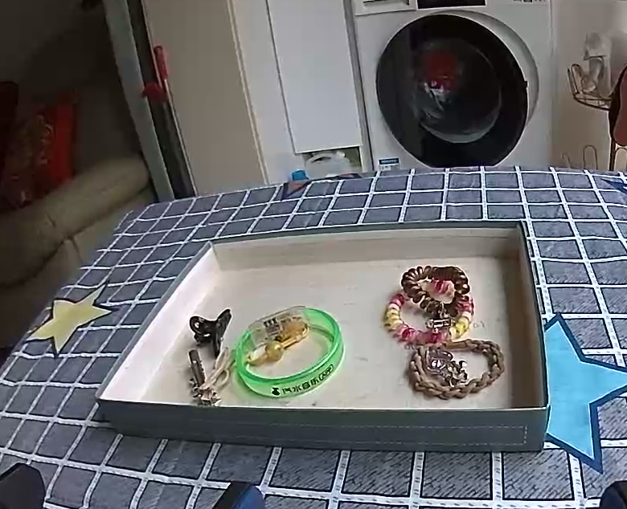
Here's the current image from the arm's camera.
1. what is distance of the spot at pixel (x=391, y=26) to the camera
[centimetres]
Approx. 138.2 centimetres.
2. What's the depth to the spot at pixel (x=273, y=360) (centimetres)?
Approx. 34.5 centimetres.
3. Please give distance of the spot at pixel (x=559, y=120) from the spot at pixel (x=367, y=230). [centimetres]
Approx. 123.1 centimetres.
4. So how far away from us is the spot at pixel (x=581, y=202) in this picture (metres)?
Approx. 0.469 metres.
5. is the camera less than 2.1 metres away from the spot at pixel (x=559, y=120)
Yes.
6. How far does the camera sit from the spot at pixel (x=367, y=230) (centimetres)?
Approx. 42.8 centimetres.
